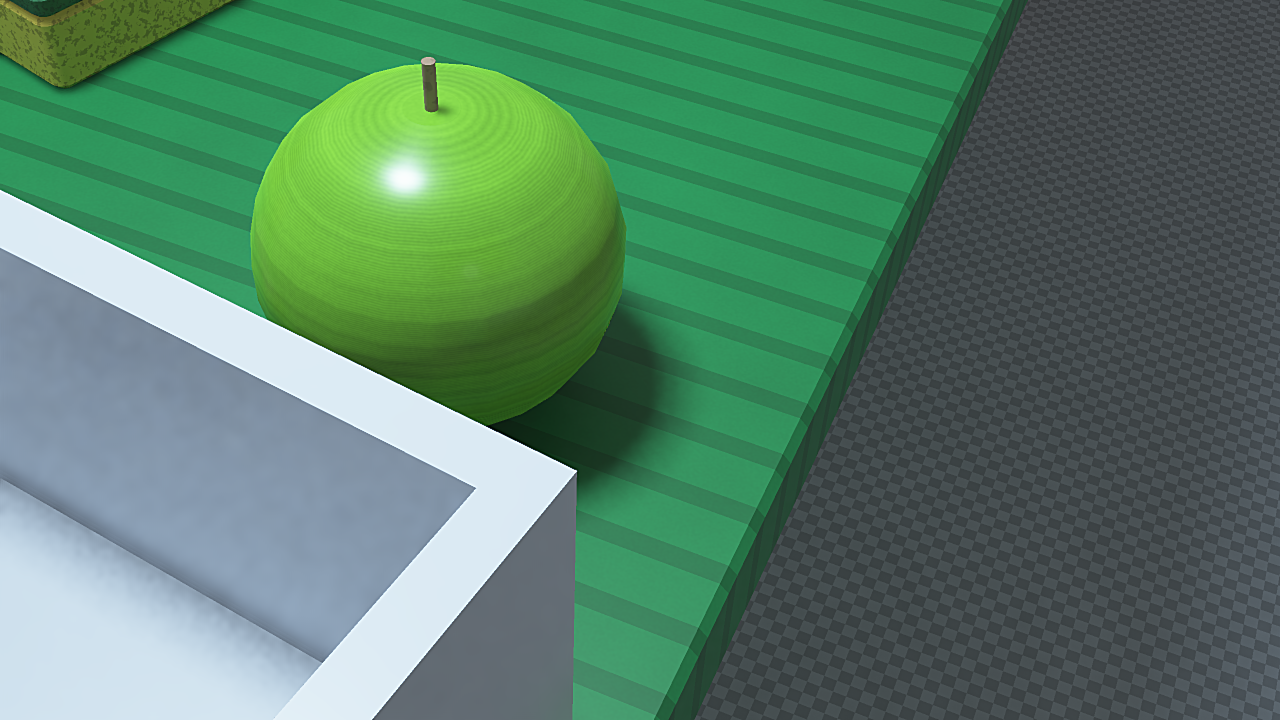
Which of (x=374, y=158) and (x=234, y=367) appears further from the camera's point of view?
(x=374, y=158)

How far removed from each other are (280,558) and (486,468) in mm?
60

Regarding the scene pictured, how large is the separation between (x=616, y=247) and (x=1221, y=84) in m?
1.65

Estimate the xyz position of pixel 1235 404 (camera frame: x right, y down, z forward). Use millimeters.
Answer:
(552, 41, 1388)

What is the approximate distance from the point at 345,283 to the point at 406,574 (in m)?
0.09

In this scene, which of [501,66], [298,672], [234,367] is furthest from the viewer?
[501,66]

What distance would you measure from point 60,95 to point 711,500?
0.20m

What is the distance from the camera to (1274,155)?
1.66 meters

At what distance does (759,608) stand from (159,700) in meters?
0.98

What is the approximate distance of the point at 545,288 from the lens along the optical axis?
0.27 meters

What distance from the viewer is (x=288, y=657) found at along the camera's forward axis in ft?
0.87

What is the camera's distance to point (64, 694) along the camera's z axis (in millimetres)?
257

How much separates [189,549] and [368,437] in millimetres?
74

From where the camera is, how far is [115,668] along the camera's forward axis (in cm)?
26.1

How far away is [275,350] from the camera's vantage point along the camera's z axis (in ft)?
0.71

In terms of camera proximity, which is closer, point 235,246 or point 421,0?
point 235,246

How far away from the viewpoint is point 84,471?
26.6 centimetres

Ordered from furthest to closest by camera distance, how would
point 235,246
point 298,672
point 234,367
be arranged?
point 235,246
point 298,672
point 234,367

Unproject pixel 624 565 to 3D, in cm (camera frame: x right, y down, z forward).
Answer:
(-0.3, 3.9, 28.5)

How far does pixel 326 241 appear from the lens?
263 mm

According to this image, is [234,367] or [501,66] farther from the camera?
[501,66]

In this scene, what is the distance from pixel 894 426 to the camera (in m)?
1.35

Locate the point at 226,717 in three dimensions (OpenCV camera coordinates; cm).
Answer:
(-7.1, 6.1, 25.5)
